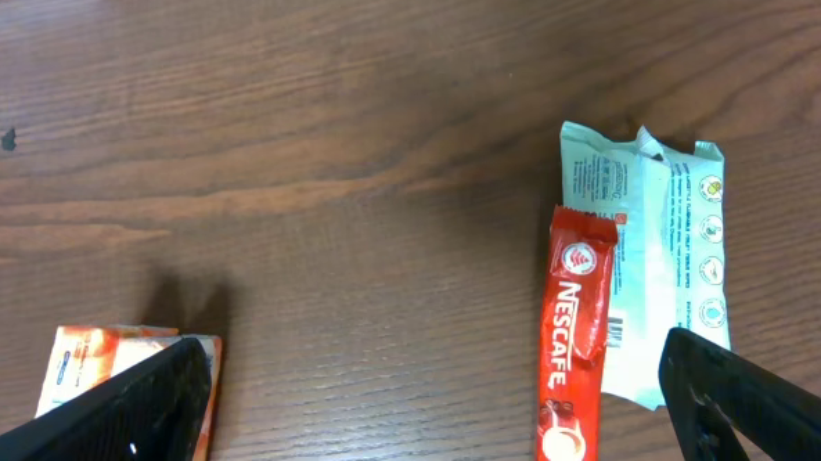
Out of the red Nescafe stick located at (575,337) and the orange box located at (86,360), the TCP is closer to the red Nescafe stick.
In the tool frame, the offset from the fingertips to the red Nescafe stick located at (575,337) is 7 centimeters right, 6 centimeters down and 9 centimeters forward.
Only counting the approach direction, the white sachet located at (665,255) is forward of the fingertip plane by 11 centimeters.
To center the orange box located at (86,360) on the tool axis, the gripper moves 15 centimeters left and 7 centimeters down.
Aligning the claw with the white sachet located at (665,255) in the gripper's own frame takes 11 centimeters right and 3 centimeters down.
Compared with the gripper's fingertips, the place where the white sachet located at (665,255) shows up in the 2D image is higher.
